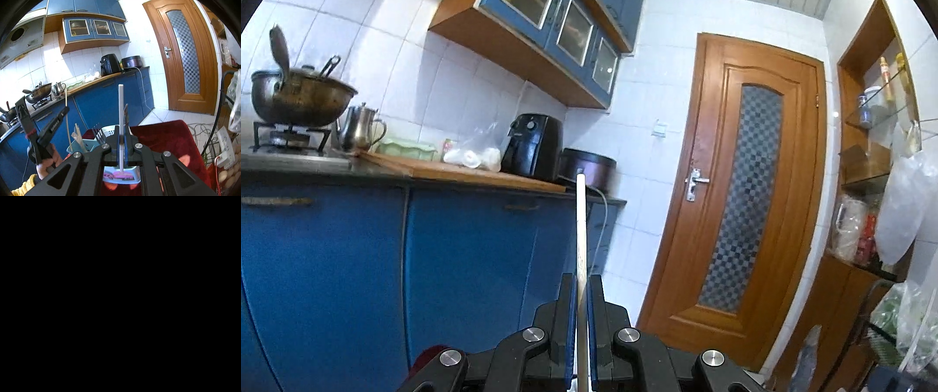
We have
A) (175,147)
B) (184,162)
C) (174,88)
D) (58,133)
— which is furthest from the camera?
(174,88)

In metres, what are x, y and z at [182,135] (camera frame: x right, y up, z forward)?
(0.255, -0.126, 0.307)

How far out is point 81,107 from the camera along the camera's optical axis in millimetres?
721

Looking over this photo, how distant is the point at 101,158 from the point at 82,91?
73.2 centimetres

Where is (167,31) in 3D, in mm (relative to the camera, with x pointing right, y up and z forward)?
(654, 1024, 867)

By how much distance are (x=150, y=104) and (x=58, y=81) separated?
4.782 feet

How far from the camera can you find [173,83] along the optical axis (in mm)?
1205

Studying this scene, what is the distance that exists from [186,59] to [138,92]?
87.4 centimetres

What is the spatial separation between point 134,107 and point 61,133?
930mm

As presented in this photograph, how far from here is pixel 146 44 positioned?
47.87 inches

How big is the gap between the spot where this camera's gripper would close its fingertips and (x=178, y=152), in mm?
265

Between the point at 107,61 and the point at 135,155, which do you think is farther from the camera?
the point at 107,61

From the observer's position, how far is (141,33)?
1.157 m

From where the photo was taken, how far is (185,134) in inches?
11.86

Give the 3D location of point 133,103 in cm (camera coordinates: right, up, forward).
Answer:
(16.7, 1.2, 120.8)

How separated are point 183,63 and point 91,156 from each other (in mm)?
1415

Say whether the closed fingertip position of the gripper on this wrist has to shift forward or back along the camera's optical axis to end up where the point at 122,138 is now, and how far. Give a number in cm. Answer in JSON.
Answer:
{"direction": "back", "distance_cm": 2.7}

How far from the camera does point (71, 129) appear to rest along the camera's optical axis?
67.1 centimetres

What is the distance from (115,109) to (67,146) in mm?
621

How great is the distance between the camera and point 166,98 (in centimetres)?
142.7

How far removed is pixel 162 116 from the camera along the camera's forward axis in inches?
54.43

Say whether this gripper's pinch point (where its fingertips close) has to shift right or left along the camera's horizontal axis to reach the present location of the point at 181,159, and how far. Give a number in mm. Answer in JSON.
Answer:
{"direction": "right", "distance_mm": 199}

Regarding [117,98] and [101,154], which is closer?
[101,154]

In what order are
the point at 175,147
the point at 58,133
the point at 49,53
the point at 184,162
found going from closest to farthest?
the point at 184,162 < the point at 175,147 < the point at 58,133 < the point at 49,53

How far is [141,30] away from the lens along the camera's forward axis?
3.661ft

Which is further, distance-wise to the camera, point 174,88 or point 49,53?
point 174,88

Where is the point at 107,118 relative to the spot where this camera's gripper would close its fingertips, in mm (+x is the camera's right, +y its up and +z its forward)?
(-137, -108, 799)
